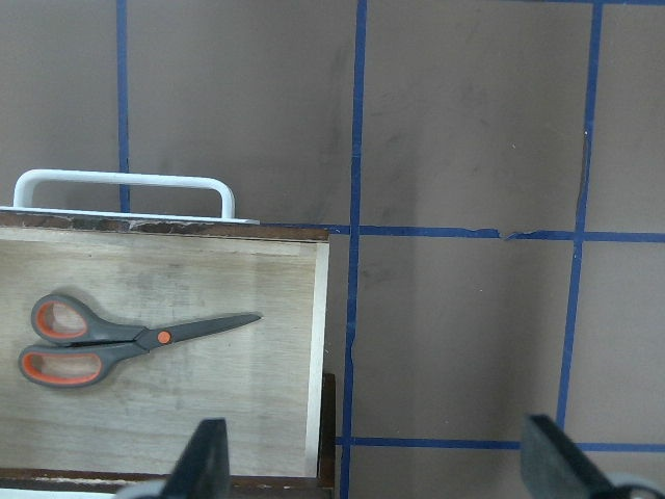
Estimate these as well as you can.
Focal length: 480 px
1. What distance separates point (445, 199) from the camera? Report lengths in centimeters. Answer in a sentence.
The estimated depth of point (445, 199) from the camera is 51 cm.
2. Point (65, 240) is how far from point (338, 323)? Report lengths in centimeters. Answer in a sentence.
Point (338, 323) and point (65, 240) are 28 cm apart.
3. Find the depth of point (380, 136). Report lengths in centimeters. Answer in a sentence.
From the lens, point (380, 136) is about 50 cm away.
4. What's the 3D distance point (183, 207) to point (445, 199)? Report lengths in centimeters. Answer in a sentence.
The distance of point (183, 207) from point (445, 199) is about 28 cm.
